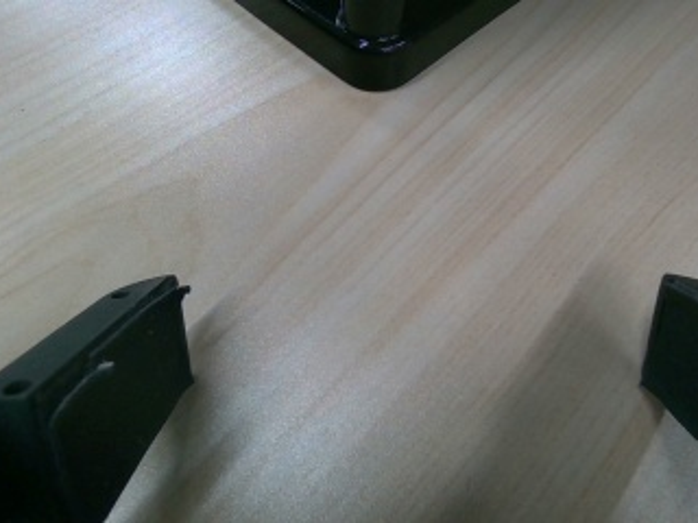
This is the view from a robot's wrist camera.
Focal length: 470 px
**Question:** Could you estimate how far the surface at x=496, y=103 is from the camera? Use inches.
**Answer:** approx. 5.1 inches

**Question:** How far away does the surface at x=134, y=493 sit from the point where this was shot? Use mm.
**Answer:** approx. 89 millimeters

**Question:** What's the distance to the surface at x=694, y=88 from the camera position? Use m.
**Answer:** approx. 0.129 meters

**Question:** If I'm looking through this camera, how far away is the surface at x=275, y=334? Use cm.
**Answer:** approx. 10.1 centimeters

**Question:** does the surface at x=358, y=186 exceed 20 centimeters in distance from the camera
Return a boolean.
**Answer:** false

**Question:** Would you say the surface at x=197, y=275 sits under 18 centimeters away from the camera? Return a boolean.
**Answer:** true

